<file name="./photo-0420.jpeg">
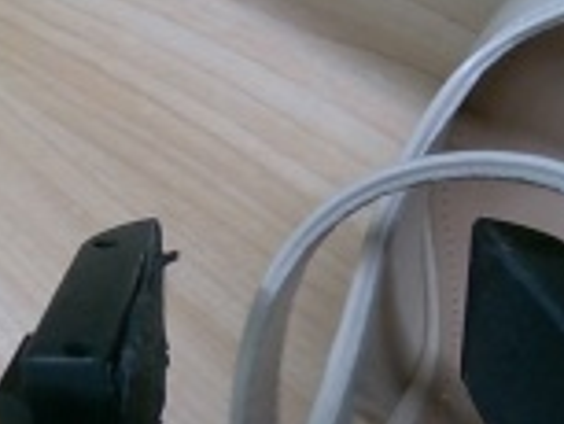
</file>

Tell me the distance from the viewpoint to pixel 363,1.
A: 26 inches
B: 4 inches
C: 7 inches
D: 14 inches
C: 7 inches
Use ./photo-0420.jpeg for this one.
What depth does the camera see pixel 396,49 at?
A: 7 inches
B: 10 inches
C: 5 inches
A: 7 inches
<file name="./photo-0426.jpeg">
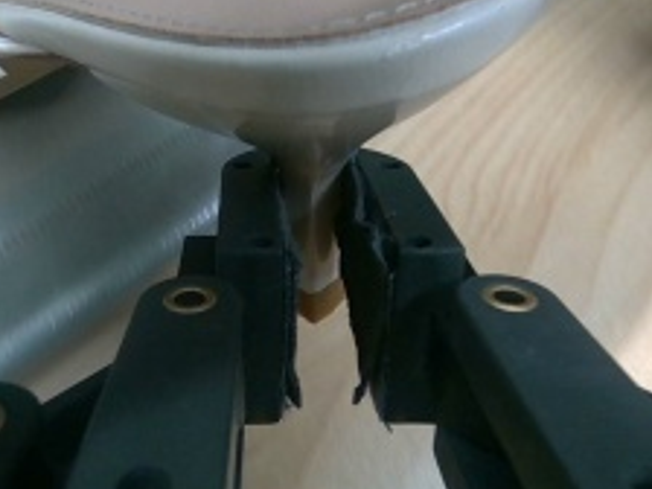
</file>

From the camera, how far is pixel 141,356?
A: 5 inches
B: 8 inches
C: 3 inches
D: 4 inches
C: 3 inches
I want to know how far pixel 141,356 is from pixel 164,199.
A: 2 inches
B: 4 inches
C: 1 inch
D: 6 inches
B: 4 inches
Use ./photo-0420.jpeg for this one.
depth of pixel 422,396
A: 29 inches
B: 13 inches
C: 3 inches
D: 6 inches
D: 6 inches
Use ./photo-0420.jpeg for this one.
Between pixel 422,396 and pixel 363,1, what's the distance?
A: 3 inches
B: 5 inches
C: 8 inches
A: 3 inches
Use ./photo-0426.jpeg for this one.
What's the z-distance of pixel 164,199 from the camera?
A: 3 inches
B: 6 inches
B: 6 inches
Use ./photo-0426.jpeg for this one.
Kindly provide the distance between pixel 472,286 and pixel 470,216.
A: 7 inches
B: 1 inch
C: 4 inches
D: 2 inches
C: 4 inches
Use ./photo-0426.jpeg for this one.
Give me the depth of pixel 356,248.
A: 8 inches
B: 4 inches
B: 4 inches
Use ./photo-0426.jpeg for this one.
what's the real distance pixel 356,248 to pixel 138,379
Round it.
2 inches.
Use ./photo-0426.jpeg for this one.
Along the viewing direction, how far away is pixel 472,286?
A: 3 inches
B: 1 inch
A: 3 inches
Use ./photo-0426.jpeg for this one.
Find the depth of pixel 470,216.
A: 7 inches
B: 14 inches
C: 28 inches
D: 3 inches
A: 7 inches
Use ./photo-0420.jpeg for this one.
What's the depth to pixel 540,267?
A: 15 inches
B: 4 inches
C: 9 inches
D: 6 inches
B: 4 inches
